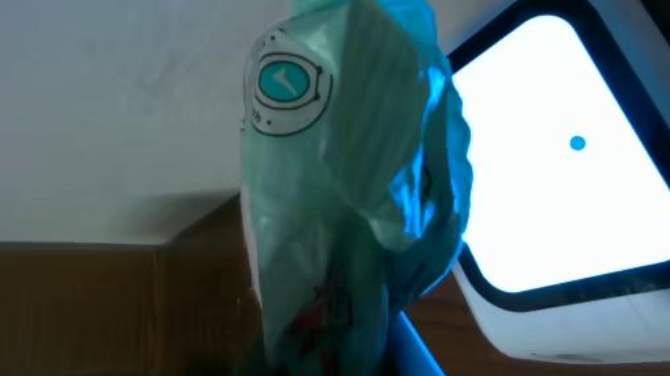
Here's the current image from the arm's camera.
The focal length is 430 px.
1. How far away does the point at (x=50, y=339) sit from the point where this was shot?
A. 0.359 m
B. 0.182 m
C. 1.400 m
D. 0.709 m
D
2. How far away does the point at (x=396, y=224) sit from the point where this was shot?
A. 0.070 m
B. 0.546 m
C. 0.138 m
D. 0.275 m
A
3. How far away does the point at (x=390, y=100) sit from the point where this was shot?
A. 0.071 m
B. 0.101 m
A
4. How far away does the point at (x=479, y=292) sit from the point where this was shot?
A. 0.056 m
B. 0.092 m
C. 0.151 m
C
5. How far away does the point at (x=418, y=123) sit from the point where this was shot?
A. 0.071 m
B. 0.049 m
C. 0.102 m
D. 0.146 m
A
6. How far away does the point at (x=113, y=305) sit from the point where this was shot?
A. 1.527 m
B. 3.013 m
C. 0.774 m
C
